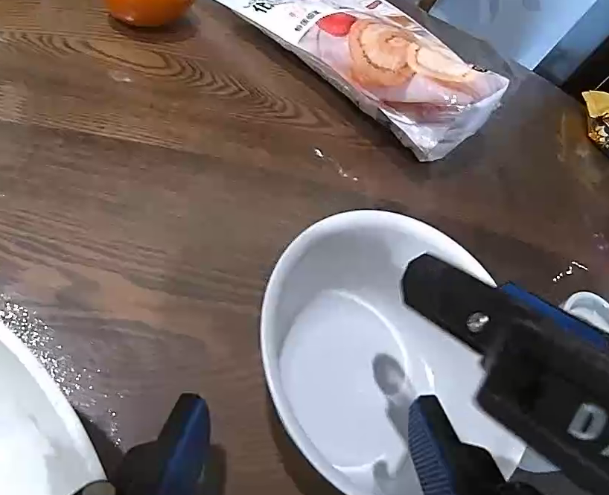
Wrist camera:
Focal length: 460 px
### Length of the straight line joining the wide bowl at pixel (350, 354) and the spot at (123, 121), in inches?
6.2in.

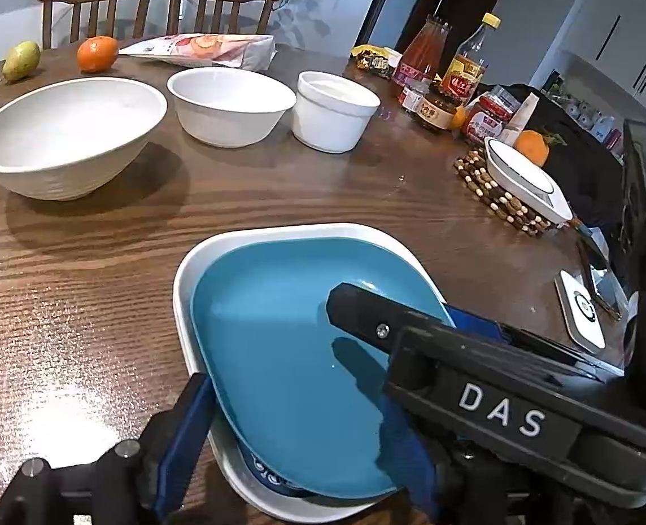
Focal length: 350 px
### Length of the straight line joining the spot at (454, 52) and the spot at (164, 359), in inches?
136.0in.

